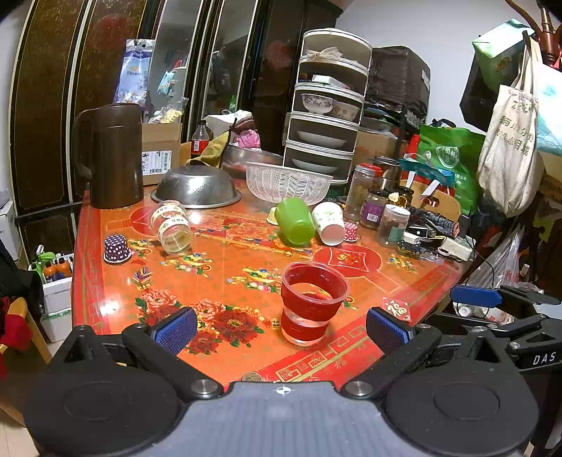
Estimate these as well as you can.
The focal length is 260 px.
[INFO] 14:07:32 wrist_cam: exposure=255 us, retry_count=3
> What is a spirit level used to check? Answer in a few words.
Whether a surface is level
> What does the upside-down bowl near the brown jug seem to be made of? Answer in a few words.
Shiny metal, probably steel
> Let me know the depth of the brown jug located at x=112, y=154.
Roughly 50.5 cm.
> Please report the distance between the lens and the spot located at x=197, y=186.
I'd say 62.4 cm.
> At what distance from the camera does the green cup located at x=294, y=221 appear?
Estimated at 48.9 cm.
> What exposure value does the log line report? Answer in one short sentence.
The log line reports an exposure of 255 us.
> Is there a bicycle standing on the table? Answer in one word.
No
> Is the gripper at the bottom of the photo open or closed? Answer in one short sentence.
The gripper is open.
